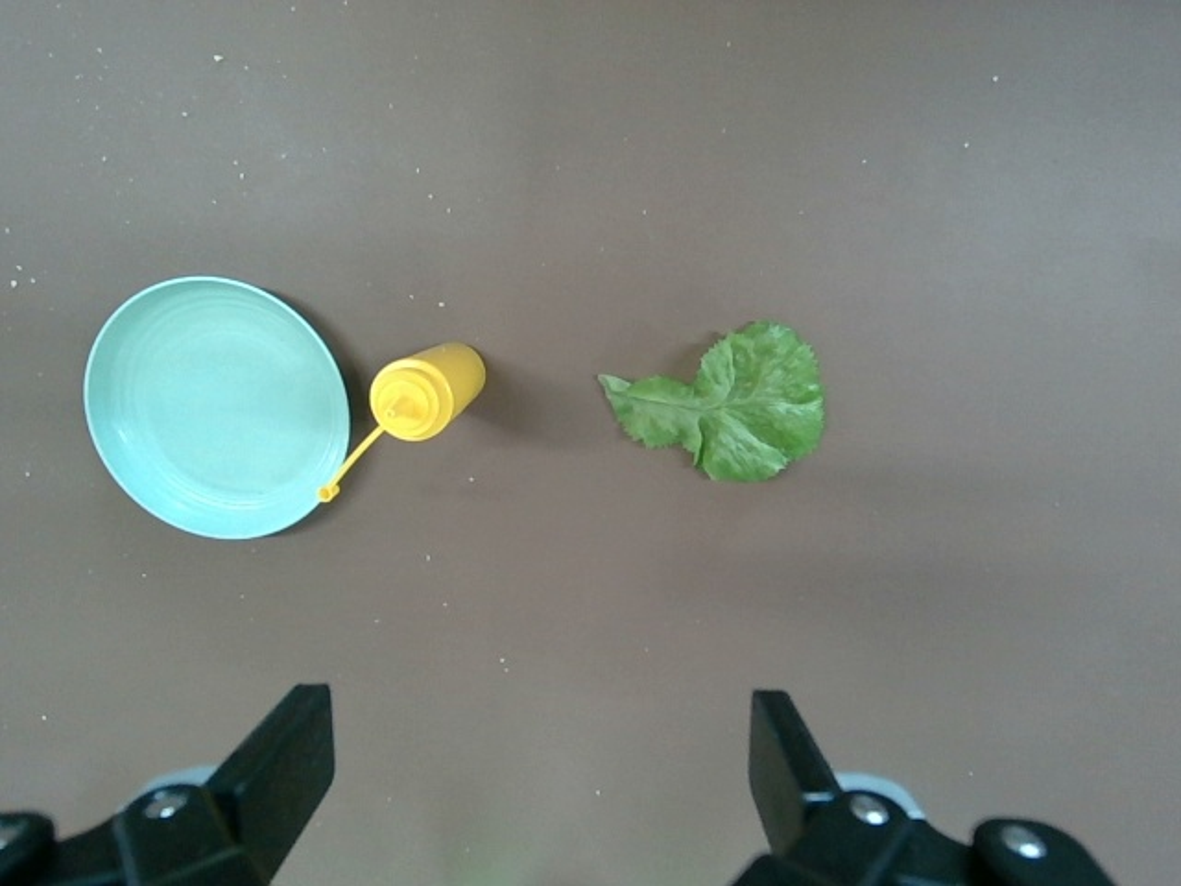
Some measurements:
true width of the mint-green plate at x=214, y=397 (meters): 0.19
